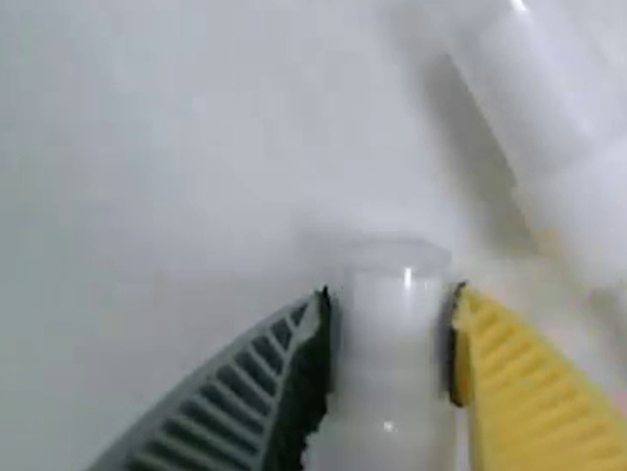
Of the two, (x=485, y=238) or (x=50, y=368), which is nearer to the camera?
(x=485, y=238)

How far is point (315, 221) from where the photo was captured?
0.395ft

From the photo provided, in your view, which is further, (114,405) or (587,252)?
(114,405)

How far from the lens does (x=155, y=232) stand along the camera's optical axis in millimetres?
128

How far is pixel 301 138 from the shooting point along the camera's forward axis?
0.117 m

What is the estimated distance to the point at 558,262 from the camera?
112 mm

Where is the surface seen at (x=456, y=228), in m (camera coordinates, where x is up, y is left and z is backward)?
(0.001, -0.022, -0.116)

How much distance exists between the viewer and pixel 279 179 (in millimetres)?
120

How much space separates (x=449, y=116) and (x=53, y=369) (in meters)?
0.080

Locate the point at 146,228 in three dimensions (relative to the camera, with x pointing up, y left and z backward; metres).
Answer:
(0.001, 0.027, -0.128)

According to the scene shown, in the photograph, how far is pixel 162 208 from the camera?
0.415 ft

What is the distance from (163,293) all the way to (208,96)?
0.034 m

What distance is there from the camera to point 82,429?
139 mm

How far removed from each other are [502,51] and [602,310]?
4.3 centimetres

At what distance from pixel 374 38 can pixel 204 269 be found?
46 millimetres

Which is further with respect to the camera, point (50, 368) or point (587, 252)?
point (50, 368)

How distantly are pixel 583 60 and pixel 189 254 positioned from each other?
0.068 m

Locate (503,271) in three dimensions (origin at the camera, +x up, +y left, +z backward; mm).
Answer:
(-6, -29, -116)

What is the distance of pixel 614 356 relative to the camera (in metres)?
0.115

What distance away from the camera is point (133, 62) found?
0.122 meters
